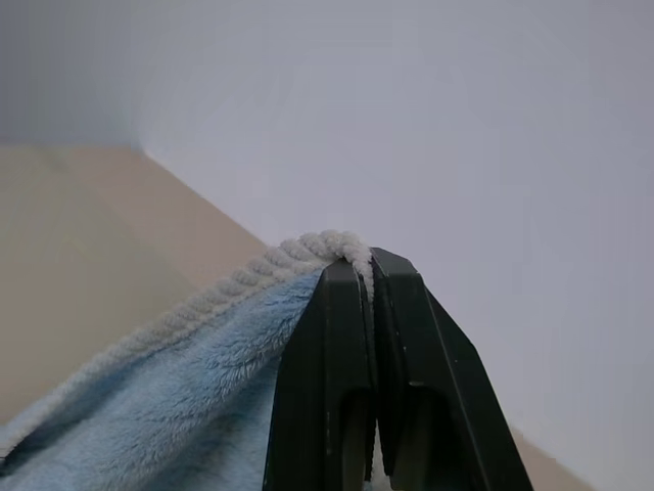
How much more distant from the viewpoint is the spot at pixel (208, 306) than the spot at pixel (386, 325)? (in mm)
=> 31 mm
